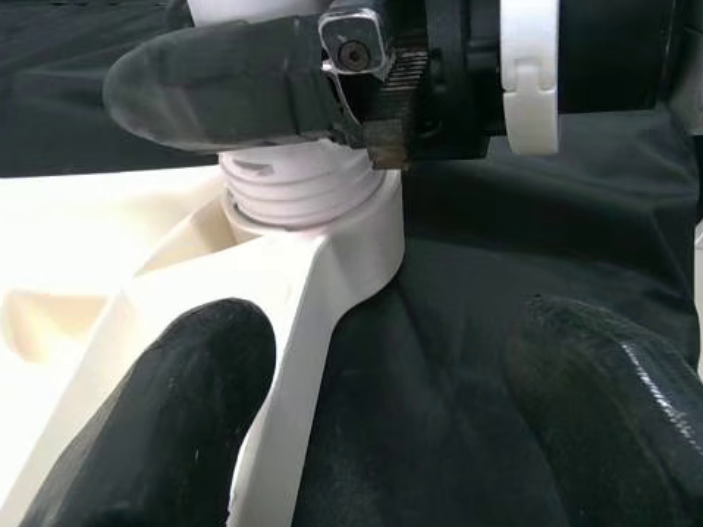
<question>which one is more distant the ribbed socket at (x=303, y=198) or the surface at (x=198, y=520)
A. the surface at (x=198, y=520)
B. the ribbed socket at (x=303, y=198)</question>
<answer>B</answer>
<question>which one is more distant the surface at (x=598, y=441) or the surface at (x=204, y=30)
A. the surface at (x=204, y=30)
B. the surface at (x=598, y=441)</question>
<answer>A</answer>
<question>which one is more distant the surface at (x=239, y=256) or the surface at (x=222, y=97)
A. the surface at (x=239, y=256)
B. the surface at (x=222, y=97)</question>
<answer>A</answer>
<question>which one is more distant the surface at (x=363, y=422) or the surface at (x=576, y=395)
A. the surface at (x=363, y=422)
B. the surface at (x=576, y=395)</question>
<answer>A</answer>
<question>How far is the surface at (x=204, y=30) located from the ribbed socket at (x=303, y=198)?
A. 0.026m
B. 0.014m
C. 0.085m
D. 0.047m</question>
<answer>D</answer>
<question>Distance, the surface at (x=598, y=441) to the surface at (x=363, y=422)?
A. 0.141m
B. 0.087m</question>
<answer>B</answer>
